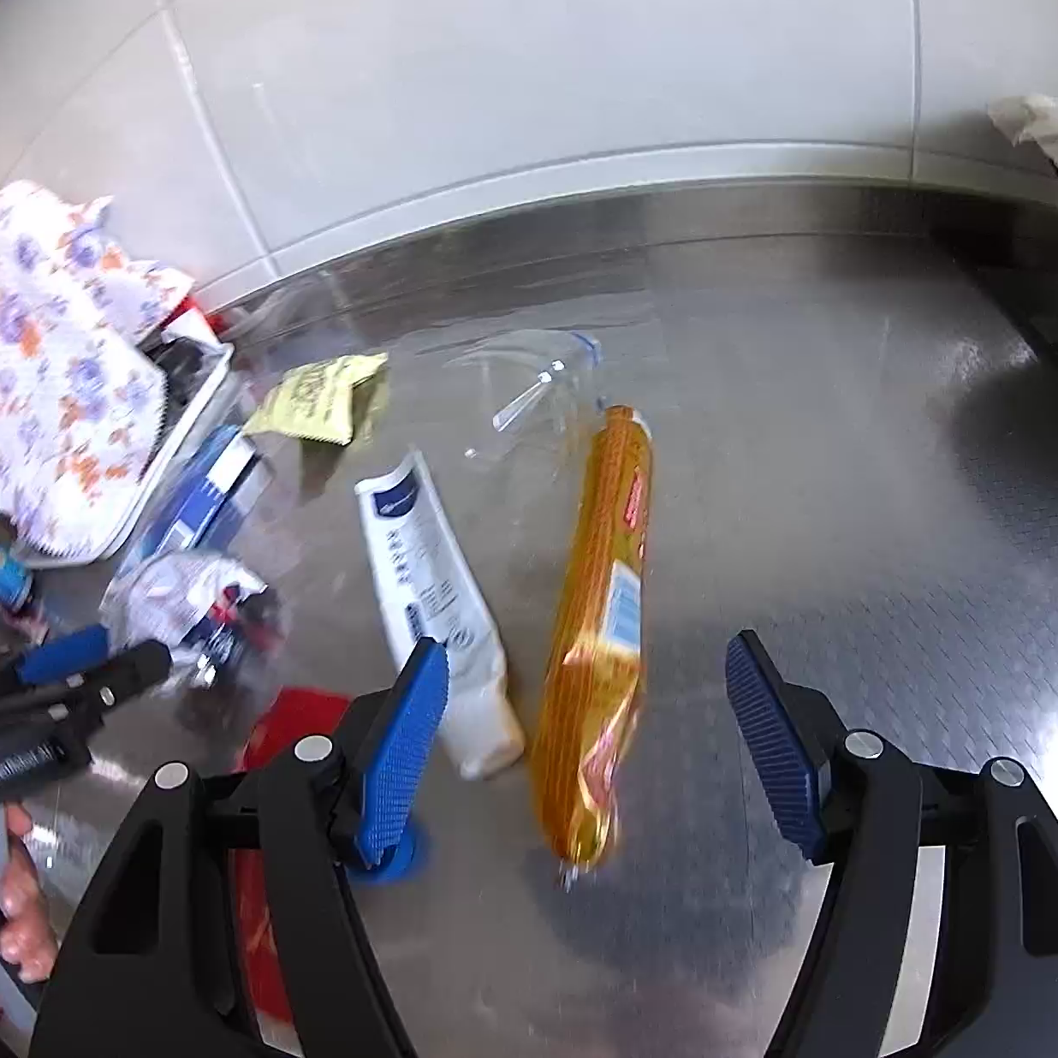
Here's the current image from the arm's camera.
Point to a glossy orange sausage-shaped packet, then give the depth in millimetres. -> (x=600, y=622), 167 mm
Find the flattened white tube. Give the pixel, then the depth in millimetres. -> (x=437, y=588), 208 mm
